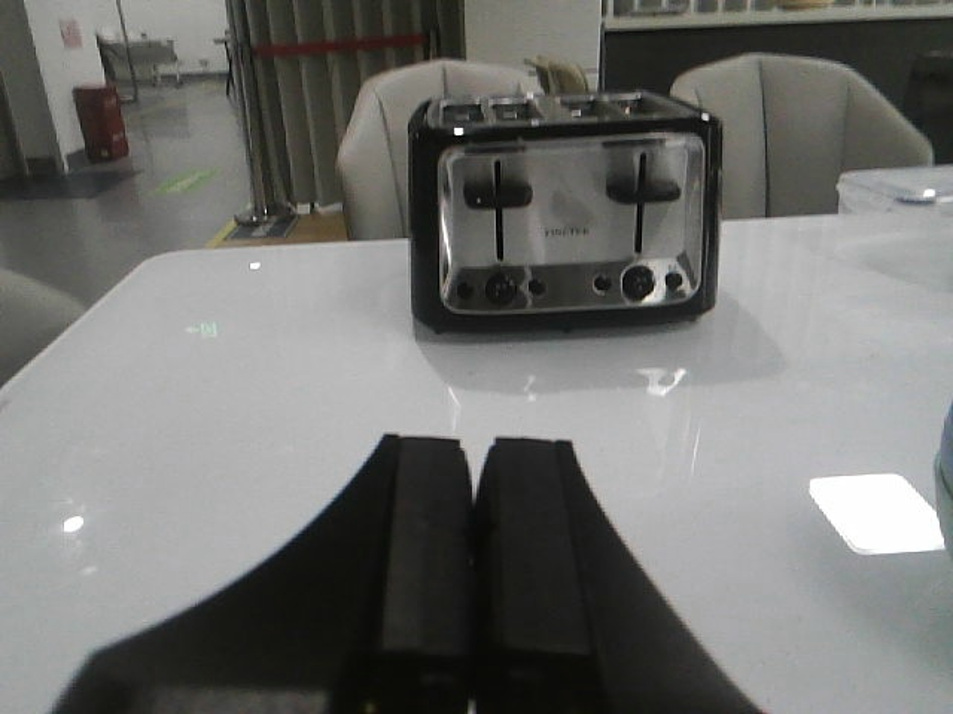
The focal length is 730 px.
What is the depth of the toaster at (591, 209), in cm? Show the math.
True size ≈ 25.3 cm
Opposite edges: (410, 214), (718, 206)
Size in pixels = √((718 − 410)² + (214 − 206)²) = 308 px
Depth = focal length × true size ÷ size in pixels = 730 × 25.3 ÷ 308 = 60.0 cm
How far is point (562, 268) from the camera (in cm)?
61.5
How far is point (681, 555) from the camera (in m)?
0.38
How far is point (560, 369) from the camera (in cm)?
57.8
